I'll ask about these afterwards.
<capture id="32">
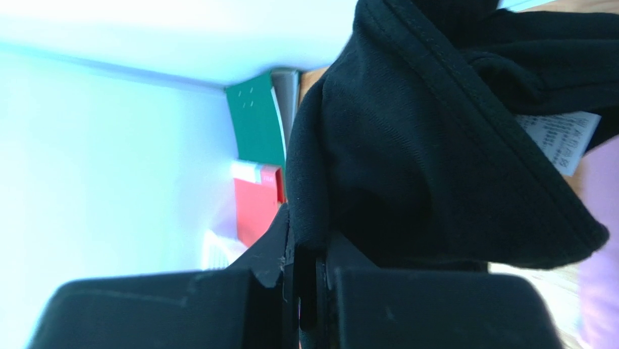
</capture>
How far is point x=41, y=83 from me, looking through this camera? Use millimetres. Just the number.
749
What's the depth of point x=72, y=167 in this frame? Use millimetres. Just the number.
795
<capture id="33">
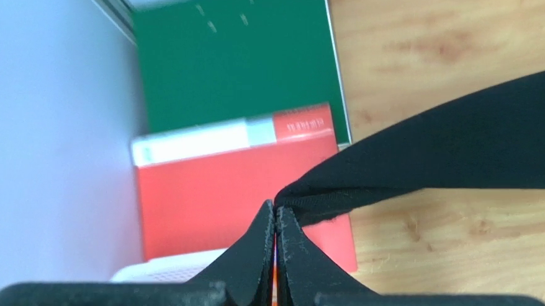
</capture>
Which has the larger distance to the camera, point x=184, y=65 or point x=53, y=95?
point x=184, y=65
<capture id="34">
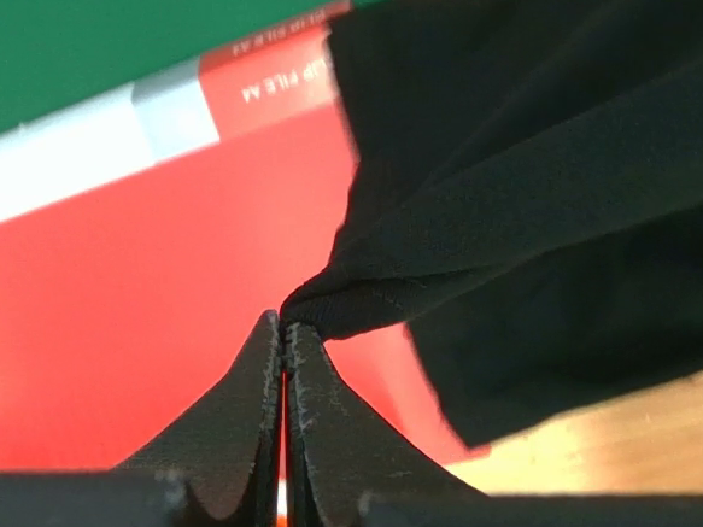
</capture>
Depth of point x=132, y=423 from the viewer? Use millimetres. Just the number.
459
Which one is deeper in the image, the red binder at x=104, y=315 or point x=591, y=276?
red binder at x=104, y=315
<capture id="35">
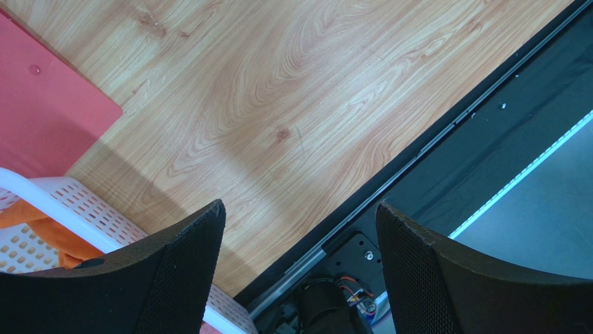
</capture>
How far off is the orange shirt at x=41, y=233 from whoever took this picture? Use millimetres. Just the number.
271
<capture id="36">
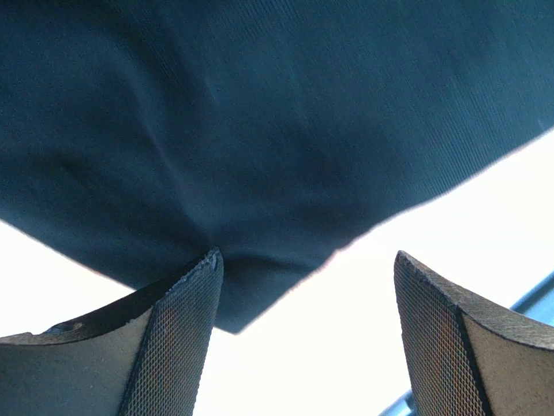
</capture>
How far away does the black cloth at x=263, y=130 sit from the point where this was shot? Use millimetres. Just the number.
131
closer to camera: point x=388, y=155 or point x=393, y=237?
point x=388, y=155
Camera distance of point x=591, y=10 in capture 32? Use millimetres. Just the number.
283
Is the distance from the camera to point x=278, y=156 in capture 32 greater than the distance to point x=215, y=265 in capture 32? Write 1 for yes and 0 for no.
0
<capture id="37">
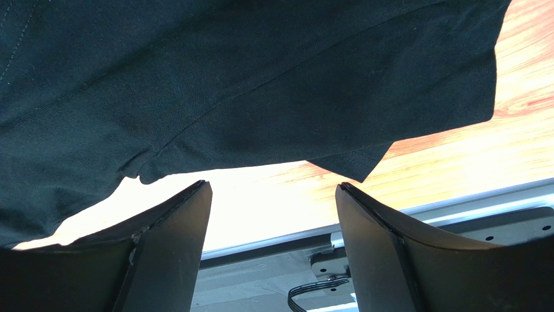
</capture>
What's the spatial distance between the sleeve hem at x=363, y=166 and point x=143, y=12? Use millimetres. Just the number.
153
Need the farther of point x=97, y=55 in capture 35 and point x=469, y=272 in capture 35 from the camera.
point x=97, y=55 in capture 35
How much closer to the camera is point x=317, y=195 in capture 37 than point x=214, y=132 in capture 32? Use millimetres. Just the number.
758
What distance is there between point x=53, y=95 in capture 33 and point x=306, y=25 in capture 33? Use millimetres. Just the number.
365
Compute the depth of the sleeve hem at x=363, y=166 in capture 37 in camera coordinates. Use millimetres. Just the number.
188
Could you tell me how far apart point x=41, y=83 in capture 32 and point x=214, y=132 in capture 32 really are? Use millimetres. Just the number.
416
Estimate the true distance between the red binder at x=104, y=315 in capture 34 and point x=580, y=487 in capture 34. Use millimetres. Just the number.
275
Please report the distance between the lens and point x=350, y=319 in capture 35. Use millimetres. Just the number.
284
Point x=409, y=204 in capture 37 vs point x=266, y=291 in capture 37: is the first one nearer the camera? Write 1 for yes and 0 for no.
1
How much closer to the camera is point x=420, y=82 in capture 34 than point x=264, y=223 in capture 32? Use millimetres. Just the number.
454
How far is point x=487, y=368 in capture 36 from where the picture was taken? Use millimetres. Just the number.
67
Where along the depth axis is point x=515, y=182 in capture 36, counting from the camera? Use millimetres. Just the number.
184
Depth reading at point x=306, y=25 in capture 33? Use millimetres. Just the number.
617
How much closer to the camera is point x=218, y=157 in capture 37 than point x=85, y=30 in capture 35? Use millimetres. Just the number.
114
